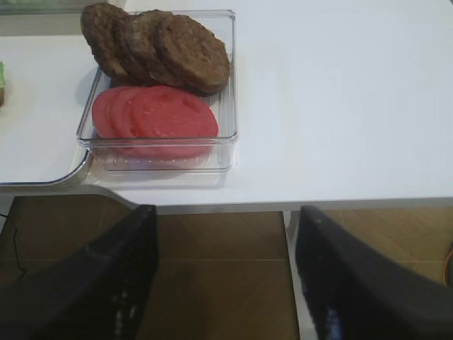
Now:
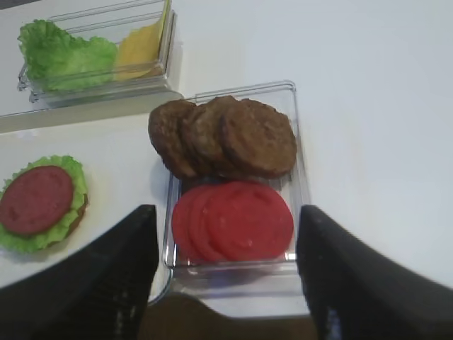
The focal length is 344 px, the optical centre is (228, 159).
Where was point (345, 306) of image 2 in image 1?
on the gripper
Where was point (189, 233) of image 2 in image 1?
[110, 117]
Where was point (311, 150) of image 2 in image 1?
[242, 79]
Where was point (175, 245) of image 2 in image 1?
[94, 127]
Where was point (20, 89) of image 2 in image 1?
out of view
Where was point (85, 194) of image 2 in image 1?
[2, 89]
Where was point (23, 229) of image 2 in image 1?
out of view
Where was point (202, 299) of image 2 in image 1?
[115, 191]
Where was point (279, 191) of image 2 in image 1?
[208, 106]
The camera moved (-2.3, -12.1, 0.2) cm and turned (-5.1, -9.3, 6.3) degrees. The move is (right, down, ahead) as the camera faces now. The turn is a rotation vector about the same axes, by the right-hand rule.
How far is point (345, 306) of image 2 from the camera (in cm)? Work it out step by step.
In image 1: it moves with the camera, so can't triangulate
Depth ~ 5.8 cm
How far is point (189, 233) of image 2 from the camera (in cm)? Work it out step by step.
In image 1: (110, 117)
Lens distortion: small
With the camera's turn undone = (110, 117) rotated by (5.1, 9.3, -6.3) degrees = (163, 98)
Disparity in y = 98 - 233 = -135 px
Pixels from centre = 98 - 159 = -61 px
Depth = (focal length * move down - pixels from centre * move ahead) / disparity = (344 * (-12.1) - (-61) * 0.2) / (-135) = (-4162.4 - (-12.2)) / (-135) = -4150.2 / (-135) = 30.7 cm
